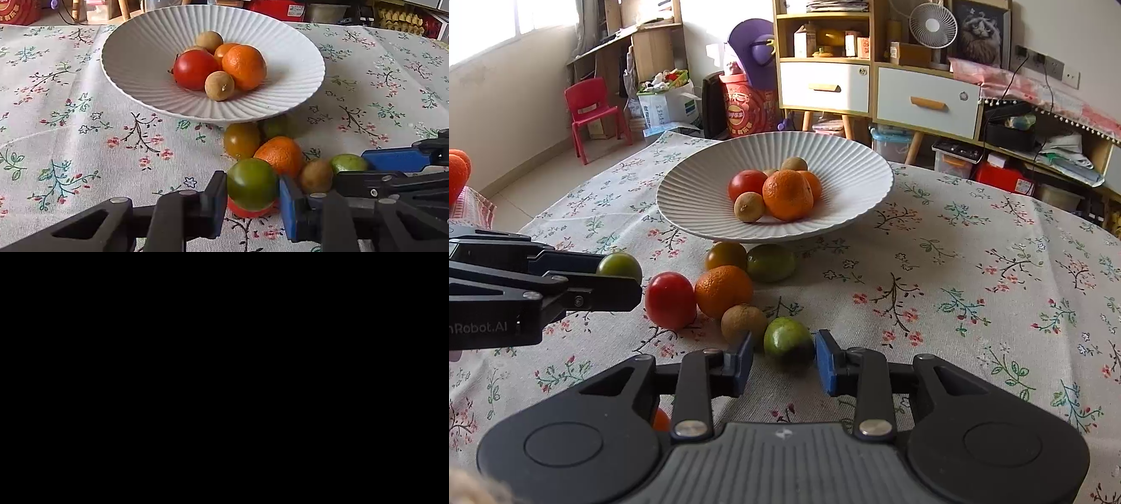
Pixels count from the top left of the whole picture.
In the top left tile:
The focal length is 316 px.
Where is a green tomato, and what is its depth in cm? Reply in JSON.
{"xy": [252, 183], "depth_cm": 14.2}
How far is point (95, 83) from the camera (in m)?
0.279
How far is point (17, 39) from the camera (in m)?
0.335
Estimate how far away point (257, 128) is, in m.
0.242
